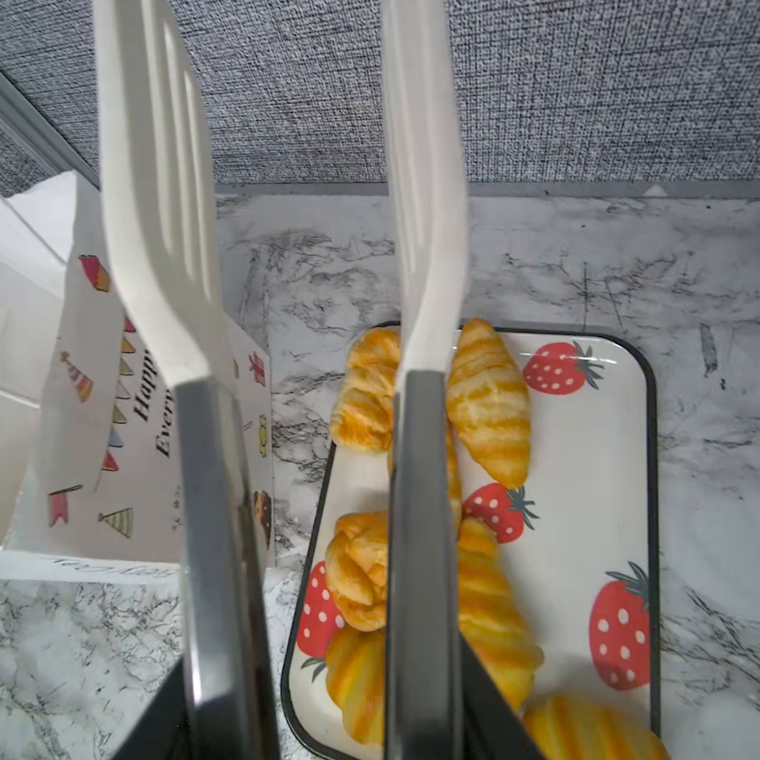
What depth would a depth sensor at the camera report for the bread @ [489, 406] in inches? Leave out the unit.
14.7
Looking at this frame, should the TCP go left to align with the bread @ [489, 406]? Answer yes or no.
No
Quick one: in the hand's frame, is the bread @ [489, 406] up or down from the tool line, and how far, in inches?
4.1 down
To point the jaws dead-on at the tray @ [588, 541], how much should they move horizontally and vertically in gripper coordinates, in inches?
8.1 to the right / 7.3 down
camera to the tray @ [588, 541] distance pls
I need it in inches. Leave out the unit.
14.1
